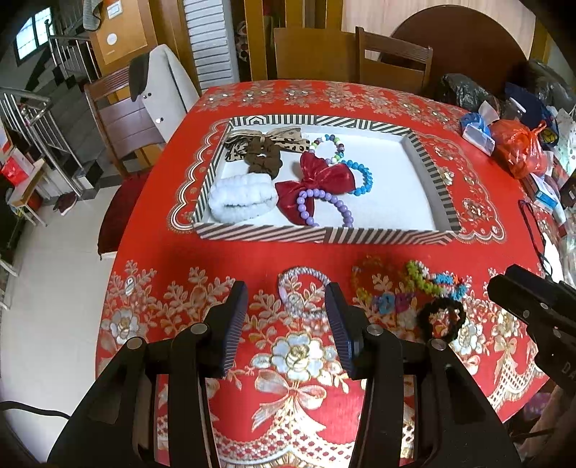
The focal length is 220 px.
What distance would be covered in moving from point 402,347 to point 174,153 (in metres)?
0.426

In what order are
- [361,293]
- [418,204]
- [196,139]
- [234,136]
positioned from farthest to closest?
[196,139], [234,136], [418,204], [361,293]

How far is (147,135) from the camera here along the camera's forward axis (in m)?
0.724

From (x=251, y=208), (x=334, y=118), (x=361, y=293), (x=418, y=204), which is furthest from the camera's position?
(x=334, y=118)

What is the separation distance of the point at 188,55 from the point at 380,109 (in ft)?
3.051

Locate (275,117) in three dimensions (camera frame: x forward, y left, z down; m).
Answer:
(0.339, 0.017, -0.200)

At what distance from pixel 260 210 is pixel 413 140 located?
0.297 metres

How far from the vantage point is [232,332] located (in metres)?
0.082

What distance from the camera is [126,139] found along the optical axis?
0.700 meters

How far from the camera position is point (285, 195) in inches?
10.52

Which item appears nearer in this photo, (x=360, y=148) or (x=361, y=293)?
(x=361, y=293)

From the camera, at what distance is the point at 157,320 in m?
0.206

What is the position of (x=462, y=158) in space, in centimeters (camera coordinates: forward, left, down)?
(35.4, -39.2, -17.1)

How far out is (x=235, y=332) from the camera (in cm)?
8.7

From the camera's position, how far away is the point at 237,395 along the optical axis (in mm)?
170

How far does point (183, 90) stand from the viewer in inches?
25.14

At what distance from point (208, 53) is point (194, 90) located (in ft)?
0.880

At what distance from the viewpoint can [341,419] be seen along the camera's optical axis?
0.507 feet

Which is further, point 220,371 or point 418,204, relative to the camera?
point 418,204

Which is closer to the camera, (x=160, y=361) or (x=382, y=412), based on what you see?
(x=382, y=412)

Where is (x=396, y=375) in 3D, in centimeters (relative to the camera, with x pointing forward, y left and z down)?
(5.3, -3.5, 4.4)

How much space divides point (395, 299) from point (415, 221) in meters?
0.117
